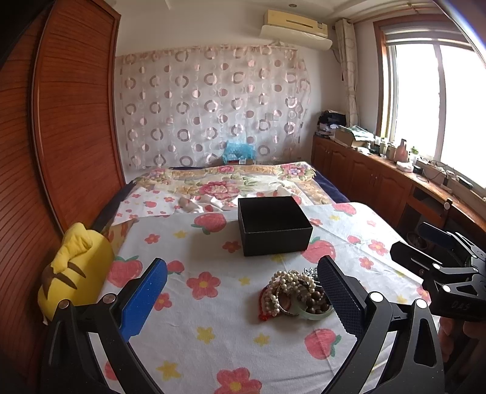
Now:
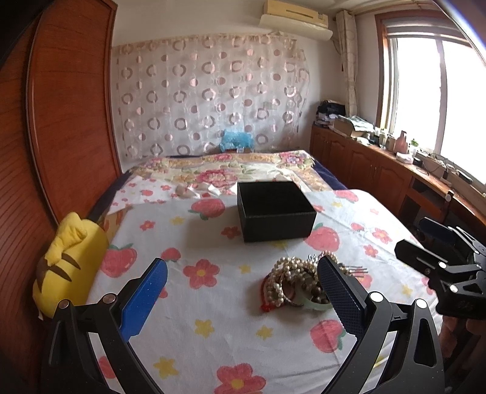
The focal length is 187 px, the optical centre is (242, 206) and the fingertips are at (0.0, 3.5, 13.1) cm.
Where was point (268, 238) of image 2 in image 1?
[267, 252]
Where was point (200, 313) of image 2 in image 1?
[202, 321]
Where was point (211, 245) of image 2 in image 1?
[213, 259]
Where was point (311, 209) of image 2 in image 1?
[308, 225]
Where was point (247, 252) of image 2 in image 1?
[246, 265]
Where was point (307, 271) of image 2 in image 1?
[303, 283]
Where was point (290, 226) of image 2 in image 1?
[288, 240]
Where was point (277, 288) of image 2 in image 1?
[273, 300]
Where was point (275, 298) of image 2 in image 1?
[271, 308]
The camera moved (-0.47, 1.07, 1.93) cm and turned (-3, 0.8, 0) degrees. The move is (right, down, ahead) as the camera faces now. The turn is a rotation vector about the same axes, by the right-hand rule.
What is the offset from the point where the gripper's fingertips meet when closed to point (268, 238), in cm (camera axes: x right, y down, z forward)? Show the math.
In image 1: (267, 252)
Lens distortion: small
Without the rotation = (267, 252) rotated by (3, -0.8, 0) degrees = (264, 242)
Parallax in x = 264 - 268 = -4 px, too small to triangulate
Depth ~ 32.2 cm
Right of the camera = (x - centre x) * depth / focal length = (268 - 242) * 32.2 / 187 = 4.5 cm
Down from the camera = (y - centre y) * depth / focal length = (238 - 206) * 32.2 / 187 = 5.5 cm
Offset = (right, down, depth) - fingertips = (4.5, 5.5, 32.2) - (0.0, 3.5, 13.1) = (4.5, 2.0, 19.1) cm
Between the fingers? no
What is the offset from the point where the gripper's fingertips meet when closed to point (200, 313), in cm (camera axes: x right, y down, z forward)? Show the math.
In image 1: (202, 321)
Lens distortion: too large to triangulate
Depth ~ 20.8 cm
Right of the camera ~ -5.5 cm
Down from the camera ~ 13.8 cm
Offset = (right, down, depth) - fingertips = (-5.5, 13.8, 20.8) - (0.0, 3.5, 13.1) = (-5.5, 10.3, 7.7) cm
Between the fingers? no
